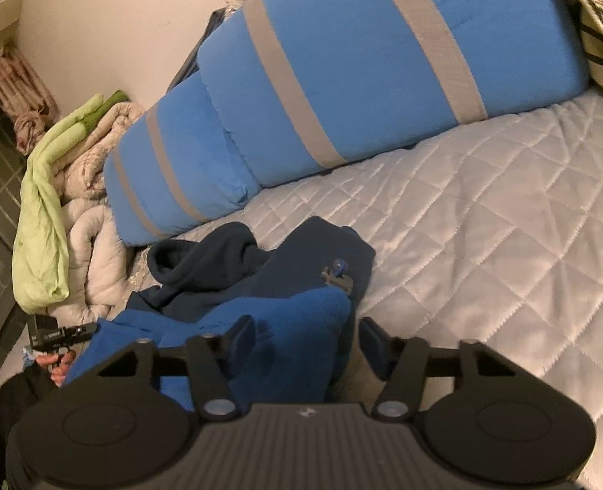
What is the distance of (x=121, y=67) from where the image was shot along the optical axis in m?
0.858

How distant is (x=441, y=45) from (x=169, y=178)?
0.600 m

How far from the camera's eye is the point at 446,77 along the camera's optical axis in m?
0.269

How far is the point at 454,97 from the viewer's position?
280 millimetres

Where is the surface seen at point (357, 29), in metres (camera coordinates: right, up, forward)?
(0.067, 0.263, 0.284)

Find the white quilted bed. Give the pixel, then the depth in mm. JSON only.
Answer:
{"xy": [486, 241], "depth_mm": 185}

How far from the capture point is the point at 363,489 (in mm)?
34

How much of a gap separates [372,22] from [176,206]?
0.576 m

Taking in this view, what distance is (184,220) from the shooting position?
0.692 m

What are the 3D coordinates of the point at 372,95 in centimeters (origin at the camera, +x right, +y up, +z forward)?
(8.8, 18.9, 32.9)

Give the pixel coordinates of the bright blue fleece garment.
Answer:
(291, 333)

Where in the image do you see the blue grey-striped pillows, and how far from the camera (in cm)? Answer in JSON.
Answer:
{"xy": [347, 83], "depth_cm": 33.4}

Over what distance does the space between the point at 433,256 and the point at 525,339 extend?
0.347 ft

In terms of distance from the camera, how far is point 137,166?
65.8 centimetres

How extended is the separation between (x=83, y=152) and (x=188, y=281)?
2.881 feet

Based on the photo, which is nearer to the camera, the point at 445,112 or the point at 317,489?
the point at 317,489

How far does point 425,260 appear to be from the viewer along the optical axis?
0.727 ft

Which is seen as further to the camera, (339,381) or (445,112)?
(445,112)

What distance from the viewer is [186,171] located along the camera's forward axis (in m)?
0.587

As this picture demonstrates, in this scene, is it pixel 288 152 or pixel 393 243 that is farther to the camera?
pixel 288 152
